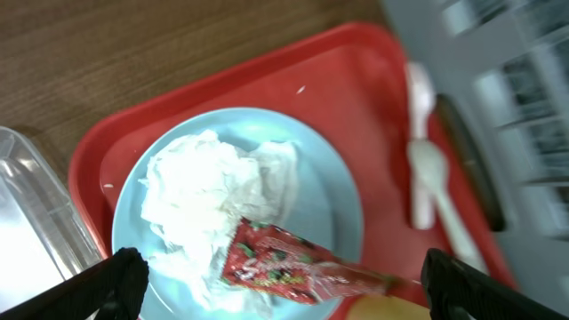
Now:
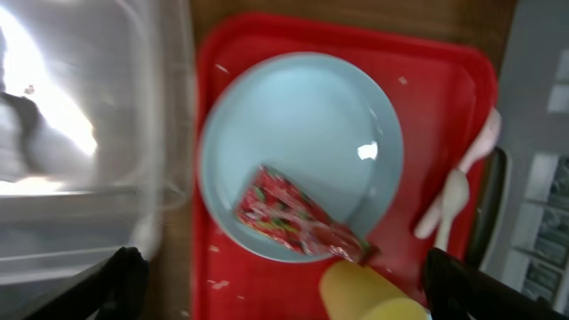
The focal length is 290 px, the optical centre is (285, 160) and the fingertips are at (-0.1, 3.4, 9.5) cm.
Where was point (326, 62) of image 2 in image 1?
[208, 119]
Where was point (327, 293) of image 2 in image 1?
out of view
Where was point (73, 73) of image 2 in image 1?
out of view
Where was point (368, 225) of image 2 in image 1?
[355, 240]
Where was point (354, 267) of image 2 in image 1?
[379, 302]
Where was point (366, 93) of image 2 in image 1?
[268, 123]
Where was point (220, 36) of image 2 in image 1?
[82, 157]
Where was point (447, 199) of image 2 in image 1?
[424, 173]
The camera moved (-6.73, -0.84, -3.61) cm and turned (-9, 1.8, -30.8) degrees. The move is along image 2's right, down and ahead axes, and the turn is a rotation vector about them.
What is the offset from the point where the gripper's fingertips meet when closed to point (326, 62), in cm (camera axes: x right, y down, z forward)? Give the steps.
In image 1: (208, 119)
Lens distortion: small
Without the rotation = (208, 119) rotated by (9, -1.8, 30.8) degrees = (241, 34)
Shift in x = 241 - 326 = -85 px
Pixels from centre = 241 - 285 = -44 px
Depth = (focal length × move right - pixels from centre × move ahead) / shift = (290 × (-6.73) - (-44) × (-3.61)) / (-85) = (-1951.7 - 158.84) / (-85) = -2110.54 / (-85) = 24.8 cm
Right of the camera = (x - centre x) × depth / focal length = (326 - 285) × 24.8 / 290 = 3.5 cm
Down from the camera = (y - centre y) × depth / focal length = (62 - 160) × 24.8 / 290 = -8.4 cm
Offset = (right, down, depth) - fingertips = (3.5, -8.4, 24.8) - (-0.1, 3.4, 9.5) = (3.6, -11.8, 15.3) cm
Is that point where the fingertips would close? no
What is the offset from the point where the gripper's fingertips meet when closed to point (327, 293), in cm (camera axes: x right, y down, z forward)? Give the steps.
In image 1: out of view, so can't triangulate
Estimated depth ≈ 28.4 cm
Right of the camera = (x - centre x) × depth / focal length = (327 - 285) × 28.4 / 290 = 4.1 cm
Down from the camera = (y - centre y) × depth / focal length = (293 - 160) × 28.4 / 290 = 13.0 cm
Offset = (right, down, depth) - fingertips = (4.1, 13.0, 28.4) - (-0.1, 3.4, 9.5) = (4.2, 9.6, 18.9) cm
Is that point where the fingertips would close? no
